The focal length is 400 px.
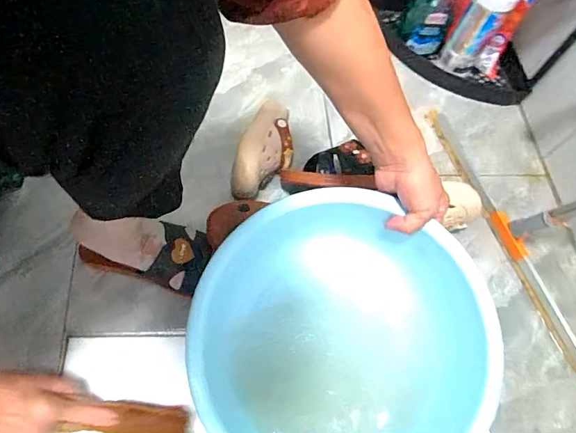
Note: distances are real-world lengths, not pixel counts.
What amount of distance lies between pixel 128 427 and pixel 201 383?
0.13m

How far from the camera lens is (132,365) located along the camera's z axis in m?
0.49

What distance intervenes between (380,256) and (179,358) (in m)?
0.29

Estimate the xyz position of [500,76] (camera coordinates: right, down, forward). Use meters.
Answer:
(0.414, -0.271, 0.859)

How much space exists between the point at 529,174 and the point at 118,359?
2.421ft

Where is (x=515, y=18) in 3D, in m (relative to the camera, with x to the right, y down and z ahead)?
(0.379, -0.331, 0.748)

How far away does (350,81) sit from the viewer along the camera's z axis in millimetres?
378

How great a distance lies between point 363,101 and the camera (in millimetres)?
388

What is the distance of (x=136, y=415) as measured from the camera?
1.426 feet

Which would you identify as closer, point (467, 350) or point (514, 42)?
point (467, 350)

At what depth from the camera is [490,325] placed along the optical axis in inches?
17.38

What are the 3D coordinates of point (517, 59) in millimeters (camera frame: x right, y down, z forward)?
(426, -291, 827)

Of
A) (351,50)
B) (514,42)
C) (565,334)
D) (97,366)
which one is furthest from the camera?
(514,42)

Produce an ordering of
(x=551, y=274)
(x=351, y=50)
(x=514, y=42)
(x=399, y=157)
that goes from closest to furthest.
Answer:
1. (x=351, y=50)
2. (x=399, y=157)
3. (x=551, y=274)
4. (x=514, y=42)

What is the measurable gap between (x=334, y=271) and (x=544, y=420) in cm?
32.5

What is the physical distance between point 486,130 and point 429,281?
0.40 metres

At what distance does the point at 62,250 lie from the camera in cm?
54.4

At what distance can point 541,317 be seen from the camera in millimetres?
597

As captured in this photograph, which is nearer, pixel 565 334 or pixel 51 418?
pixel 51 418

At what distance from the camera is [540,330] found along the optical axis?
1.948 feet

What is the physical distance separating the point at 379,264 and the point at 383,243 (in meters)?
0.03

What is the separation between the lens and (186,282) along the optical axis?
1.682ft

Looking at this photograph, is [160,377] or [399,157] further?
[160,377]
